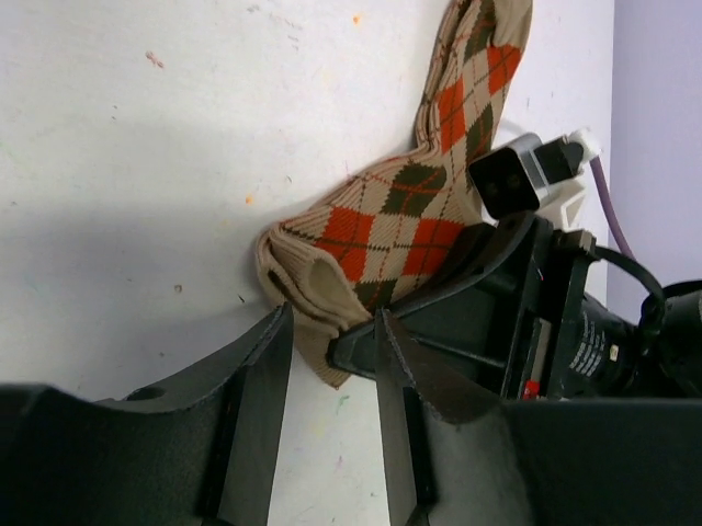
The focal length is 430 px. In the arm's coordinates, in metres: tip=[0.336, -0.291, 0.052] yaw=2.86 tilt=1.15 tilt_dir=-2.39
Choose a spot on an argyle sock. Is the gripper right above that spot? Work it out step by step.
Argyle sock: at (371, 241)
Spot straight below the gripper: (264, 309)
Gap right in the image ≈ 0.054 m
Gap up in the image ≈ 0.030 m
Image right, in the arm's axes = (cos(yaw), sin(yaw)) = (cos(2.86), sin(2.86)) = (-0.961, 0.278)
Image up, in the arm's axes = (-sin(yaw), cos(yaw)) = (-0.278, -0.961)
Move = gap right × image right + gap up × image up = 0.054 × (-0.961, 0.278) + 0.030 × (-0.278, -0.961) = (-0.060, -0.014) m
Goal = tip + move = (0.336, -0.291) + (-0.060, -0.014) = (0.276, -0.305) m
Distance to move = √((-0.060)² + (-0.014)²) = 0.062 m
Lined up (within 0.02 m)? 0.062 ≥ 0.02, so no
